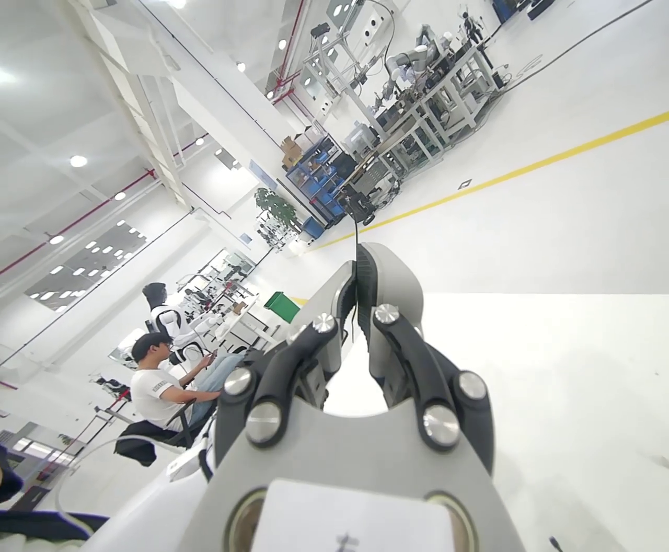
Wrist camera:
Depth-wise, point 214,39 exceeds point 233,434 by 4.19 m.
Point 185,22 sits 3.70 m from the camera.
The range from the camera to point 491,332 is 0.39 m.
Measured point to point, point 214,39 and point 233,434 are 6.34 m apart.
Point 246,273 lies at roughly 5.94 m from the camera.
